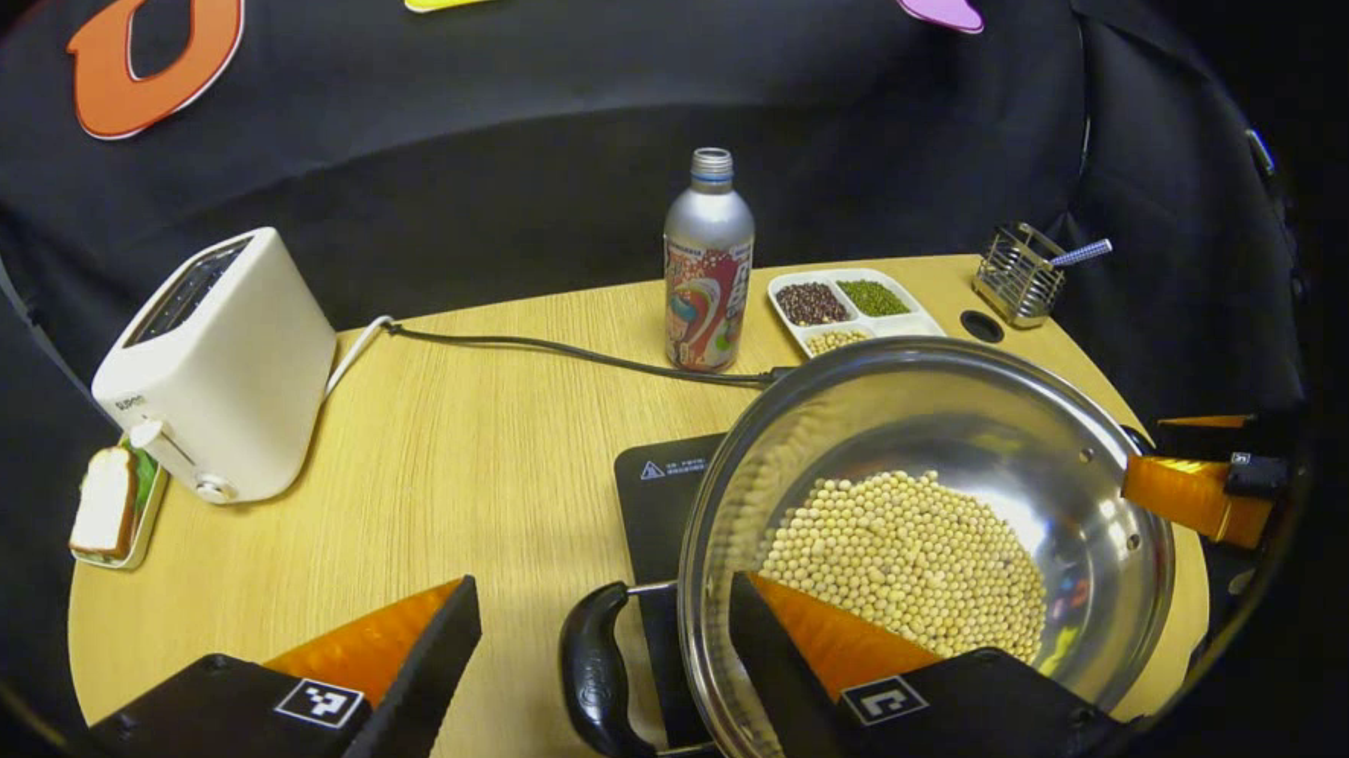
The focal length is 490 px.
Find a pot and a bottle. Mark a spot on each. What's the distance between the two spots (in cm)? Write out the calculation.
Pot: pixel (903, 402), depth ≈ 21.4 cm
Bottle: pixel (708, 222), depth ≈ 28.5 cm
Offset across the image ≈ 15.2 cm
Depth offset = 28.5 - 21.4 = 7.1 cm
Distance = √(offset across the image² + depth offset²) = √(15.2² + 7.1²) = 16.8 cm
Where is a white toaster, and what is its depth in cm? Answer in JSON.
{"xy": [213, 367], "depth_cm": 22.7}
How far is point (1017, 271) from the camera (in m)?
0.38
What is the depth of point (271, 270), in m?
0.31
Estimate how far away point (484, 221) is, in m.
0.46
